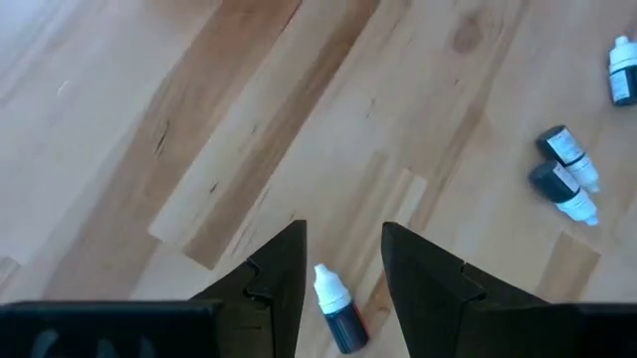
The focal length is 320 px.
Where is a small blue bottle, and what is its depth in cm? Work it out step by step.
Position in the image: (341, 313)
Endpoints: (323, 314), (352, 301)
Apparent size = sqrt((352 - 323)**2 + (314 - 301)**2) = 32 px
Real size ~ 1.8 cm
Distance from the camera = focal length * real size / apparent size = 320 * 1.8 / 32 = 18.0 cm
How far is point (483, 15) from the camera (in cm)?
23.2
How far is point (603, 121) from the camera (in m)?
0.23
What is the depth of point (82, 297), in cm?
17.6
